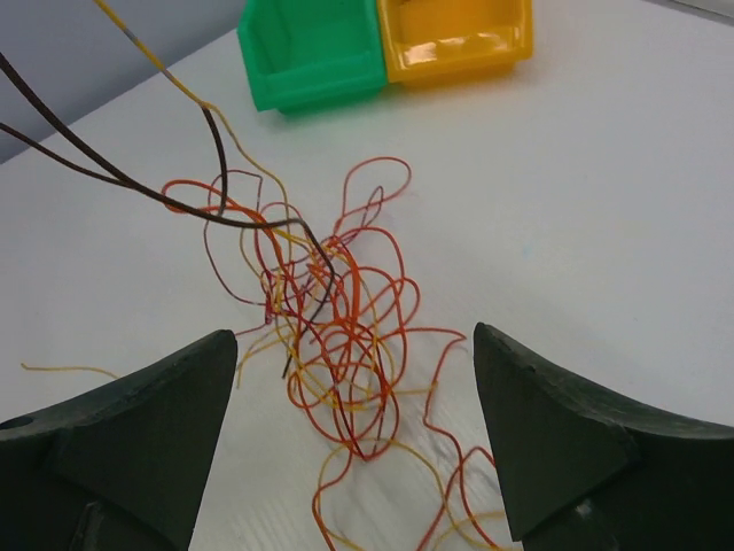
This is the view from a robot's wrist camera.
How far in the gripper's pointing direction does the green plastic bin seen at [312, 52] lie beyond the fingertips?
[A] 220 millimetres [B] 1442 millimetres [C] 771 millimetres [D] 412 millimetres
D

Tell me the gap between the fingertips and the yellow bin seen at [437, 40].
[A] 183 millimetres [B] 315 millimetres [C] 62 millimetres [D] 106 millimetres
B

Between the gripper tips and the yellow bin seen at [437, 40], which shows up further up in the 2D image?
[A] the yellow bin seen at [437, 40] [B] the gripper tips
A

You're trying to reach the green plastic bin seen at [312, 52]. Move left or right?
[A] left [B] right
A

